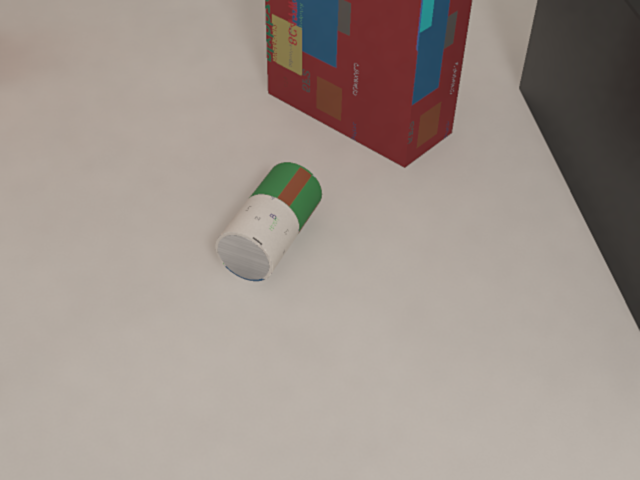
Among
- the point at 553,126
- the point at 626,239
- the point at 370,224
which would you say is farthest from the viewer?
the point at 553,126

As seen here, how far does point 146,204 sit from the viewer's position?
0.384 metres

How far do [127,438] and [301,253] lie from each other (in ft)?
0.361

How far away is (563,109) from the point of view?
15.59 inches

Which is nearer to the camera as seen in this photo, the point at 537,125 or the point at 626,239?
the point at 626,239

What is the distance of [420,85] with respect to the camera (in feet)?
1.237

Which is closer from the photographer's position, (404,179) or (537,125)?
(404,179)

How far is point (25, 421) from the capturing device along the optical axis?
29.9cm

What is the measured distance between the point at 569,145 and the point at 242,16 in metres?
0.220

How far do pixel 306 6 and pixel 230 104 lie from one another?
0.074m

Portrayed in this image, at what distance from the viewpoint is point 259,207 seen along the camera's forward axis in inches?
13.55

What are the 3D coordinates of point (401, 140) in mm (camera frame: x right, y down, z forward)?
(38, -47, 396)

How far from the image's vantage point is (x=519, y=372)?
31.8 cm

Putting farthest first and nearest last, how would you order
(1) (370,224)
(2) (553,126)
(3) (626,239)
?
(2) (553,126), (1) (370,224), (3) (626,239)

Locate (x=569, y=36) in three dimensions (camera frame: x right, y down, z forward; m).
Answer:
(0.113, -0.092, 0.384)

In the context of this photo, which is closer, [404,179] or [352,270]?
[352,270]

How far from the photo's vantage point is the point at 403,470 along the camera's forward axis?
0.287 metres

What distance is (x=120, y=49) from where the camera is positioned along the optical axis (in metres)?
0.480

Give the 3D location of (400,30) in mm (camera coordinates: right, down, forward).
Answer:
(34, -90, 361)

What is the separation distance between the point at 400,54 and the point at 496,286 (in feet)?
0.356

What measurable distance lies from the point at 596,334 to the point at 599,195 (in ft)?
0.212

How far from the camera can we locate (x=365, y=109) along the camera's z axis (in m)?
0.402

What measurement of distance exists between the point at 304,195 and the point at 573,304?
0.391ft
